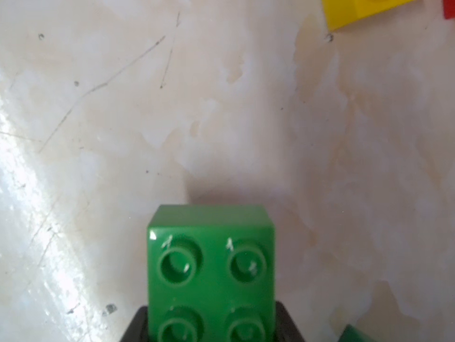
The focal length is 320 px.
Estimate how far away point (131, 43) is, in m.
0.11
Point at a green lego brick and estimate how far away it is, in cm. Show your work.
Position in the image: (209, 244)
Edges: (148, 321), (274, 321)
Span in the image = 274 - 148 = 126 px
True span ~ 3.3 cm
Distance from the camera = focal length * true span / span in the image = 320 * 3.3 / 126 = 8.4 cm
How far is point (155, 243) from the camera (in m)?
0.08
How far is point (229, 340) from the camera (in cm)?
7.9
